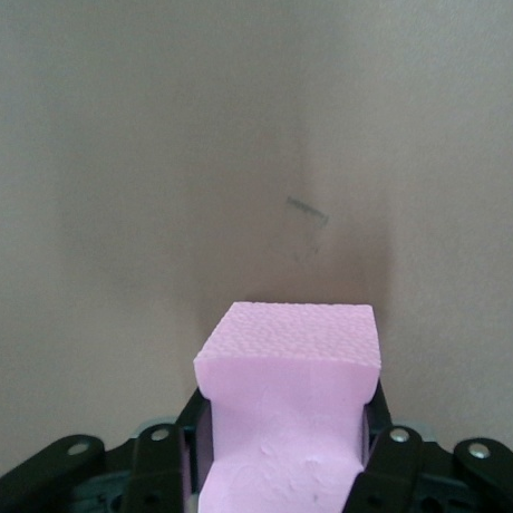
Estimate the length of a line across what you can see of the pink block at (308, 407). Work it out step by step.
Physical size ≈ 4.7 cm
Edge pixels: (212, 407), (363, 407)
Apparent size = 363 - 212 = 151 px
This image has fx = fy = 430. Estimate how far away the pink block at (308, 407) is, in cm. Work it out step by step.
Distance from the camera = focal length * physical size / apparent size = 430 * 4.7 / 151 = 13.4 cm
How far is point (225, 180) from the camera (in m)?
0.188
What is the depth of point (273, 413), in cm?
13.6
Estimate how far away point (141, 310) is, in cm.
19.7
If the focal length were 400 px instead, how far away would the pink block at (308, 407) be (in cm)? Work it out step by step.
Distance from the camera = focal length * physical size / apparent size = 400 * 4.7 / 151 = 12.5 cm
